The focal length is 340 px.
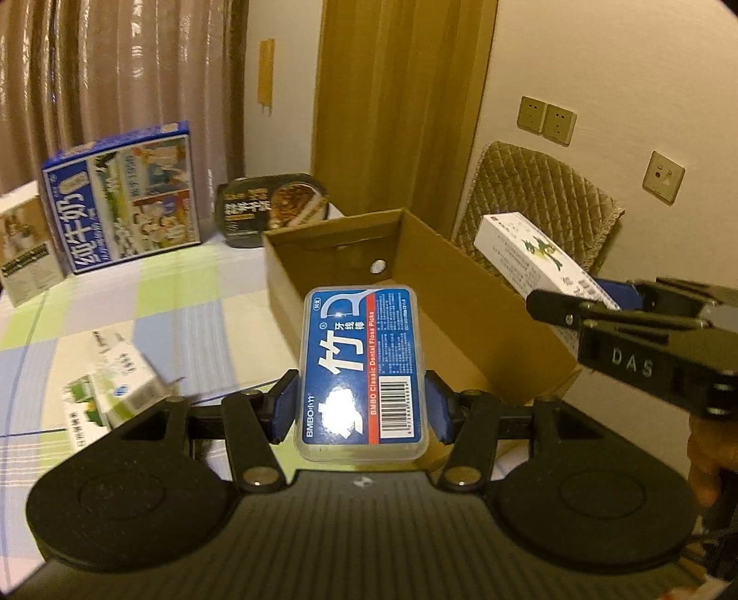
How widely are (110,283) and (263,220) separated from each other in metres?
0.307

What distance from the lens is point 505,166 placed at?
789 mm

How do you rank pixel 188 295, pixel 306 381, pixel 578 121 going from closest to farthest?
pixel 306 381 < pixel 188 295 < pixel 578 121

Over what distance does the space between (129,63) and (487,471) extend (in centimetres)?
156.8

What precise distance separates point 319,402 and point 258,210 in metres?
0.515

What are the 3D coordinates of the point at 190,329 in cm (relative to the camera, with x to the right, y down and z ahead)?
(-24.2, 5.0, 43.8)

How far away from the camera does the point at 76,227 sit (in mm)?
439

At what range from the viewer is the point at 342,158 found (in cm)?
76.0

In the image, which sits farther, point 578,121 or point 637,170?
point 578,121

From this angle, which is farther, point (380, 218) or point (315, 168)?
point (315, 168)

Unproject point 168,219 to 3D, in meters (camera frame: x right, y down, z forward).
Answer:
(-0.348, -0.134, 0.535)

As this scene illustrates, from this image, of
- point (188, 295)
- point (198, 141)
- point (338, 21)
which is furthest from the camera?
point (198, 141)

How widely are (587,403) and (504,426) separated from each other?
93.9 centimetres

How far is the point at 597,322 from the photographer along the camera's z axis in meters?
0.131

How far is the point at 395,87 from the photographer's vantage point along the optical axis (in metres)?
0.704

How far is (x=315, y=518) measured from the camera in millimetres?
49

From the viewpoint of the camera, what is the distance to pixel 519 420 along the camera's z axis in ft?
0.285

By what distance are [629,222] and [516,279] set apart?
630mm

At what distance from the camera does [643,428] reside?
61.3cm

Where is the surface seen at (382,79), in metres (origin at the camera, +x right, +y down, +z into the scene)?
(0.043, -0.489, 0.674)

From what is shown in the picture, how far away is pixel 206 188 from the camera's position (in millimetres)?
1373

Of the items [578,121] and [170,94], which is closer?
[578,121]

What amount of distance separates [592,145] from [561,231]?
0.223 metres
